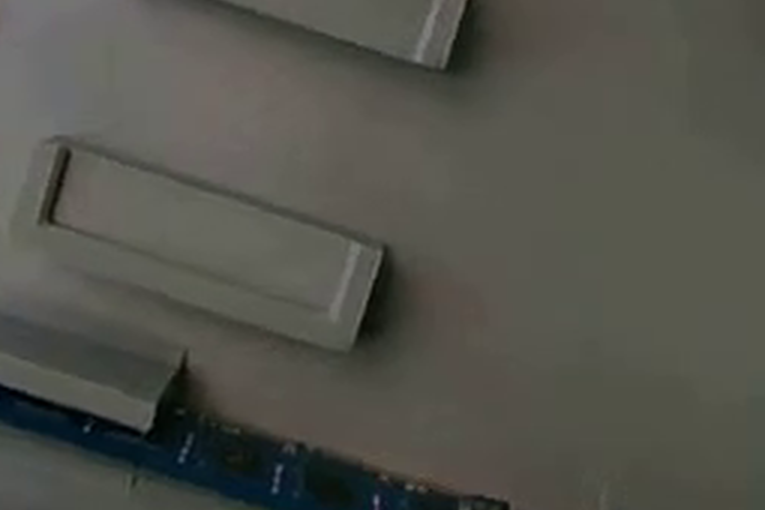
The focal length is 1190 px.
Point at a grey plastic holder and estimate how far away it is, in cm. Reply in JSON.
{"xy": [118, 220], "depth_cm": 19.0}
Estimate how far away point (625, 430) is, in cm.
20.2
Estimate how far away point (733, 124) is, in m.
0.202
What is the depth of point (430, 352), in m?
0.201
